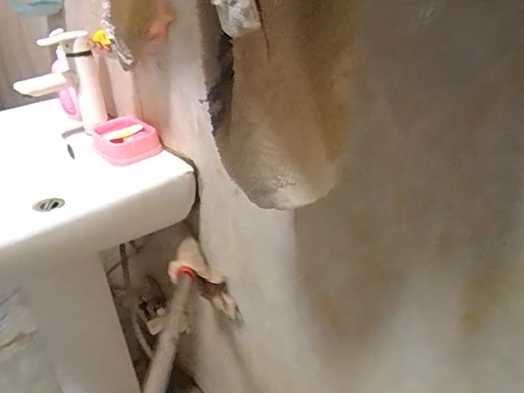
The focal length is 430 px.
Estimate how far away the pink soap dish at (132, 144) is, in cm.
78.5
